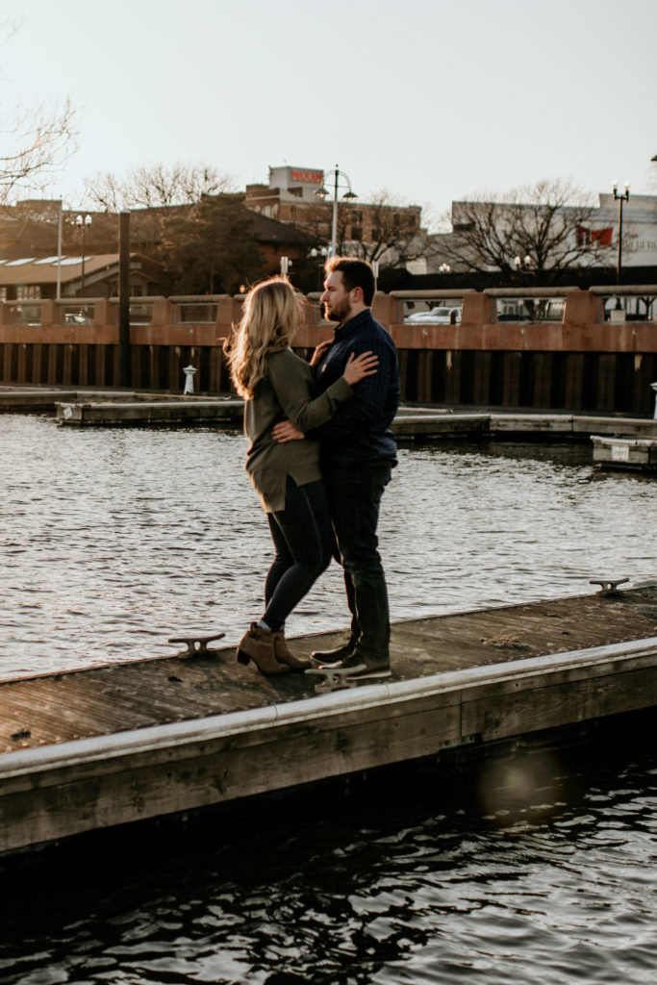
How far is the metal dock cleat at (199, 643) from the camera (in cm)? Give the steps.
Edge pixels: (167, 642), (225, 637)
True size ≈ 28.9 cm
Apparent size = sqrt((225 - 167)^2 + (642 - 637)^2) = 58 px
Focal length ≈ 1310 px
Distance = focal length * true size / apparent size = 1310 * 28.9 / 58 = 652.7 cm
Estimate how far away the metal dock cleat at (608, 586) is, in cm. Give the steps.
Edge pixels: (588, 582), (629, 580)
True size ≈ 26.2 cm
Apparent size = sqrt((629 - 588)^2 + (582 - 580)^2) = 41 px
Distance = focal length * true size / apparent size = 1310 * 26.2 / 41 = 837.1 cm
